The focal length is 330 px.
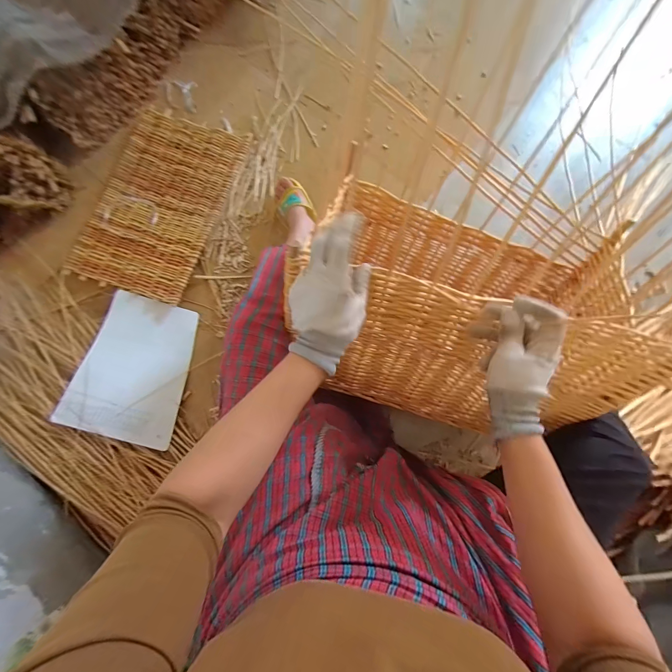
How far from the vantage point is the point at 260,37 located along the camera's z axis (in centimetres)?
100.3

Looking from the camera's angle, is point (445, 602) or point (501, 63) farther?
point (501, 63)

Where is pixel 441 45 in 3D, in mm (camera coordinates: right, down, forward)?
(331, -914, 1025)

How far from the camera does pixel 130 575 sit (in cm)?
24.4

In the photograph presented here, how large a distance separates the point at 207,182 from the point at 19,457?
2.654 feet

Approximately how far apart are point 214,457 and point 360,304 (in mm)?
231

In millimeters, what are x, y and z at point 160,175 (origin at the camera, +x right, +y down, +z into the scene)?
(-490, -448, 908)

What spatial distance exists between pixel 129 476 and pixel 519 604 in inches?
30.73

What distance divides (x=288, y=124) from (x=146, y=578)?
1.091m

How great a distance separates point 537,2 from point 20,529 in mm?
1802

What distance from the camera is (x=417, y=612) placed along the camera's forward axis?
0.761ft

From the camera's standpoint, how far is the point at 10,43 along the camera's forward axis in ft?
2.320

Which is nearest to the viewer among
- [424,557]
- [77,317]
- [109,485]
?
[424,557]

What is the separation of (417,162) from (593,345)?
0.758 m

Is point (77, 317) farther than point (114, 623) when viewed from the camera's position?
Yes

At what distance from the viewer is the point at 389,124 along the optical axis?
0.968 m

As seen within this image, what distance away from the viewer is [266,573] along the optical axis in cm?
37.9

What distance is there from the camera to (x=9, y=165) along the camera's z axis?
77.5 cm

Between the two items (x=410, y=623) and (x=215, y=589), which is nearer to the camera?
(x=410, y=623)

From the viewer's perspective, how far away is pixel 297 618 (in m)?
0.236

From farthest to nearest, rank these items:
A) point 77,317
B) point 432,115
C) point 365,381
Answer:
1. point 432,115
2. point 77,317
3. point 365,381

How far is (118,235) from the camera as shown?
0.886m

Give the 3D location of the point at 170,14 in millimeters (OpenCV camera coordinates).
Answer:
(-448, -872, 886)
